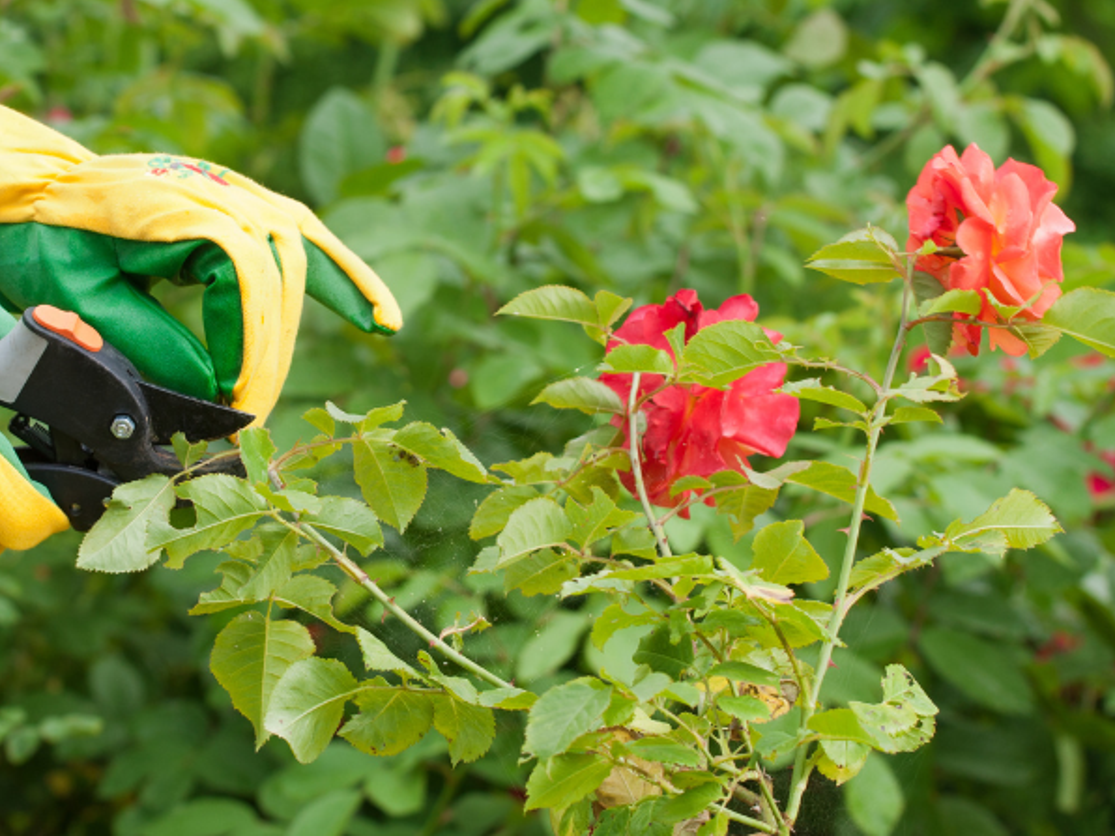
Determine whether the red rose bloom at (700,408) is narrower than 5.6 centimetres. No.
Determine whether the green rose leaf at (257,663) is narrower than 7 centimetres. Yes.
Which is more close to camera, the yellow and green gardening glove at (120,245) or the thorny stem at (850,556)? The thorny stem.
